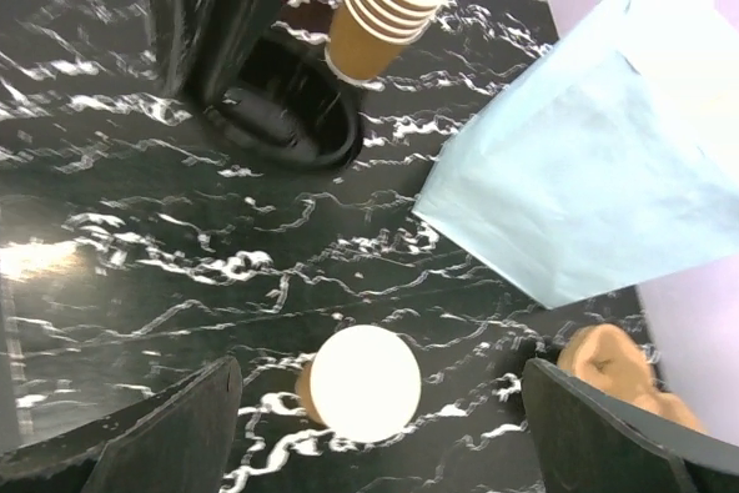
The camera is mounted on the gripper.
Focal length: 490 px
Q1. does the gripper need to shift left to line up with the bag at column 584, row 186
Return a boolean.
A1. False

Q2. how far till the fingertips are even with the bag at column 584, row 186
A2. Approx. 24.9cm

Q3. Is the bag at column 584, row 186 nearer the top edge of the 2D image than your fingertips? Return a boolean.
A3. True

